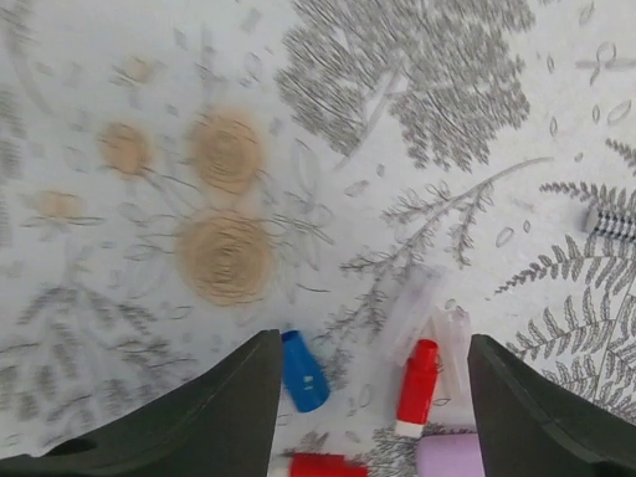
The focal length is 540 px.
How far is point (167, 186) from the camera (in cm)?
20.5
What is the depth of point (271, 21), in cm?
18.7
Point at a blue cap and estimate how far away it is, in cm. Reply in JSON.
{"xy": [303, 375], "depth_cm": 21.1}
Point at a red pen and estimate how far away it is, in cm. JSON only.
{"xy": [420, 374], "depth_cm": 21.2}
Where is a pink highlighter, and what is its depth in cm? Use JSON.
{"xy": [450, 467], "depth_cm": 21.3}
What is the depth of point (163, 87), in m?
0.195
